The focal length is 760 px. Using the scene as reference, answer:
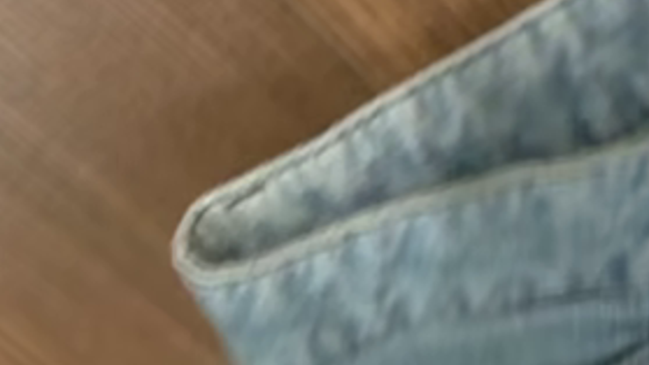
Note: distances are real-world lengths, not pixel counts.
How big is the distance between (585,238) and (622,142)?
0.02m

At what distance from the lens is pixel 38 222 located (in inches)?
7.54

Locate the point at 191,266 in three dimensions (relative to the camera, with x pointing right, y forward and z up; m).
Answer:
(-0.031, 0.174, -0.020)

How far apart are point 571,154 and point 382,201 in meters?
0.04

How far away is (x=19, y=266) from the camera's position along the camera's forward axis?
0.643 feet

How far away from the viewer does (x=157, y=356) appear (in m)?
0.21

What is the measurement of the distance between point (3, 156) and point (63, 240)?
2.7 cm

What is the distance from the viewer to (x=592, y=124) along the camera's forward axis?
0.588ft

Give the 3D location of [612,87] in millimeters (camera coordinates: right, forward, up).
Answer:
(63, 176, 21)

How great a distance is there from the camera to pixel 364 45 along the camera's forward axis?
177 millimetres

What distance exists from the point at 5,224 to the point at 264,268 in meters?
0.07

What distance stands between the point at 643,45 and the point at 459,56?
38 mm

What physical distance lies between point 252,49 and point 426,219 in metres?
0.06

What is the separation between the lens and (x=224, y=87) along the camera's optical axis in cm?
17.9

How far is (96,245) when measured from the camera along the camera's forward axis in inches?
7.66

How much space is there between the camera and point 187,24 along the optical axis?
17.4 centimetres

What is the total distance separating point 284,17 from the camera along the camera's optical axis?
0.570 feet

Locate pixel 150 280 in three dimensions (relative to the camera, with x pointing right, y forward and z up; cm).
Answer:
(-4.7, 19.9, -2.6)
